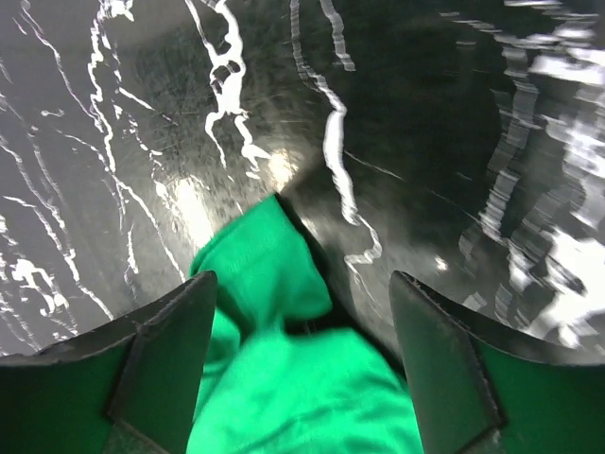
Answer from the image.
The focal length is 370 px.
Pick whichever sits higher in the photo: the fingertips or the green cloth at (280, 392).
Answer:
the fingertips
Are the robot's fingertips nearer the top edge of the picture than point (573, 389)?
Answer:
yes
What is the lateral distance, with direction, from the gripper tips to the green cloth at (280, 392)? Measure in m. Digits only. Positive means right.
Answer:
-0.012
